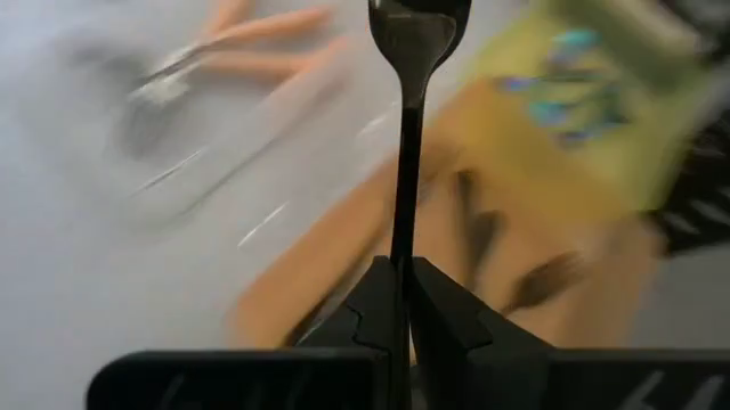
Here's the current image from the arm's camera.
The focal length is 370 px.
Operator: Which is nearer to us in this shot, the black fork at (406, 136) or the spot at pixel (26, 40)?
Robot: Should be the black fork at (406, 136).
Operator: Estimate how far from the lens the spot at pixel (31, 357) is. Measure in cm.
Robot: The camera is 20.1 centimeters from the spot at pixel (31, 357).
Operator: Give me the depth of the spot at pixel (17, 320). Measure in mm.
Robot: Depth: 205 millimeters.
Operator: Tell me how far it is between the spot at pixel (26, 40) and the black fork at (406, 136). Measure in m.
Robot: Approximately 0.321 meters.
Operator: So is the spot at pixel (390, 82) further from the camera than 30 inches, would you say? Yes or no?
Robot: no
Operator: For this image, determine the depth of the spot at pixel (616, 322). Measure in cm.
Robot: Maybe 24.5 centimeters.
